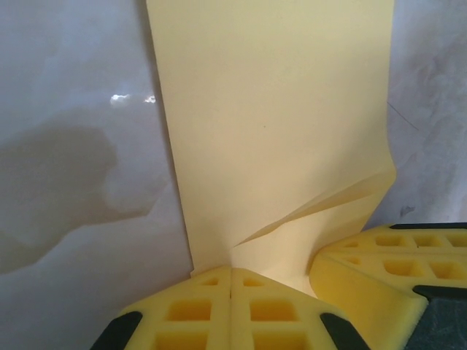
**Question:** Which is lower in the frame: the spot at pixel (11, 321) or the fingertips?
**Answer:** the spot at pixel (11, 321)

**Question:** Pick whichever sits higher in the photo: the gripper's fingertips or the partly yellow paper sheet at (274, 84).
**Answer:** the partly yellow paper sheet at (274, 84)

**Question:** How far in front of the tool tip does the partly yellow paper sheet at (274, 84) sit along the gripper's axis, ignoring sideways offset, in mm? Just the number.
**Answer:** 20

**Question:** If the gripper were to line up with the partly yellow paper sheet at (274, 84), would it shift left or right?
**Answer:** right

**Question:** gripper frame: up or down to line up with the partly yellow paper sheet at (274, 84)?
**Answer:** up

